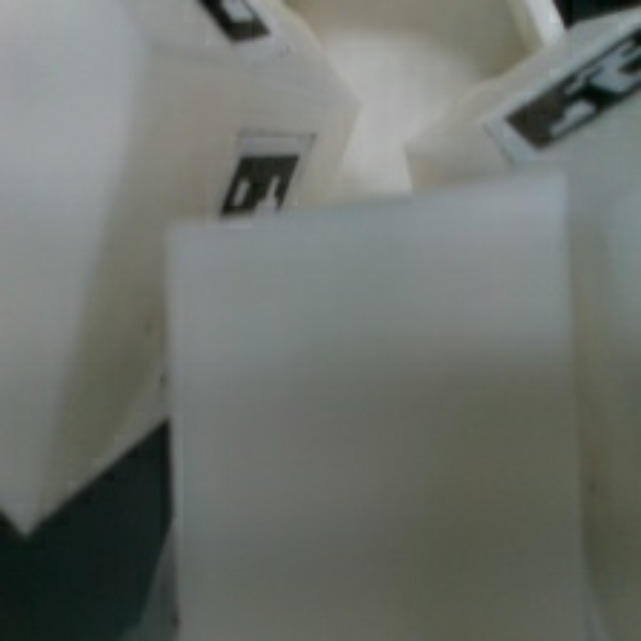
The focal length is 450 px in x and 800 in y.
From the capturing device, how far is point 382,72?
119mm

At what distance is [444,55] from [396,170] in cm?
2.0

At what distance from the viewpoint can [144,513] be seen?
15.9 cm

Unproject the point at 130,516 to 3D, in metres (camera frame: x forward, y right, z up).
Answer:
(0.160, -0.069, -0.040)

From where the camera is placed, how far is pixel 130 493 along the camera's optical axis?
15.8 centimetres

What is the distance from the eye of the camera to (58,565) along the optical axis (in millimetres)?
168

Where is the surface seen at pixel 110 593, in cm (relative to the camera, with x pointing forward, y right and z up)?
(16.7, -7.9, -5.8)

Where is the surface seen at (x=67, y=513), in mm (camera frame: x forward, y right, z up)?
(163, -93, -40)

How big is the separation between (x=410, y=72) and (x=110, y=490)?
0.127 meters

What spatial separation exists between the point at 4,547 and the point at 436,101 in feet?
0.584

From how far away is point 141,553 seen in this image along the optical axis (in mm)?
162

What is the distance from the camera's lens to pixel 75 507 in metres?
0.162

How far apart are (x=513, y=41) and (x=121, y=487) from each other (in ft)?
0.478

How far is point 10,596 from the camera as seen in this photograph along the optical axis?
0.569 ft

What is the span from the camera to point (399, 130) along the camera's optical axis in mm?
121

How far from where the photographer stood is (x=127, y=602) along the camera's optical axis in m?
0.166
